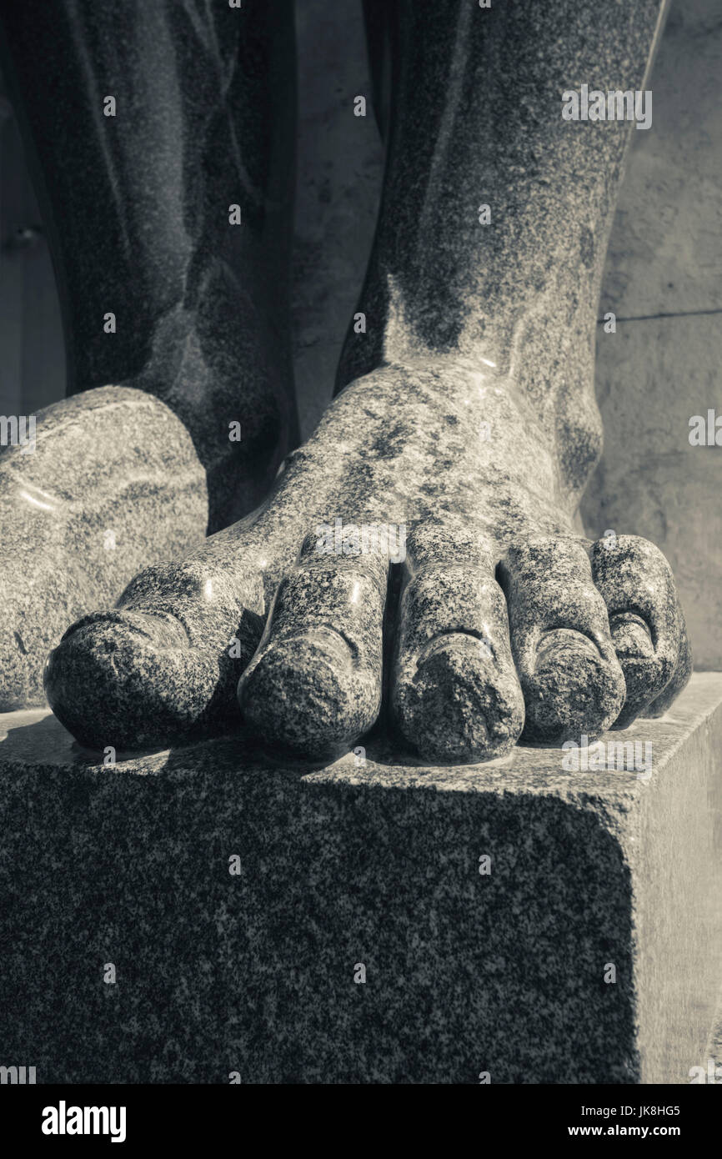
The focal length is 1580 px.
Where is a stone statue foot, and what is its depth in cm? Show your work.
Location: (430, 627)
Endpoints: (50, 659), (653, 549)
Size in pixels = √((653 - 50)² + (659 - 549)²) = 613 px
Actual size ≈ 34.0 cm
Distance from the camera = focal length · actual size / size in pixels = 1580 · 34.0 / 613 = 87.6 cm
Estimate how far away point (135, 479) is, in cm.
116.1
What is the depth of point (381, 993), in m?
0.776
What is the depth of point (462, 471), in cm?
102.8
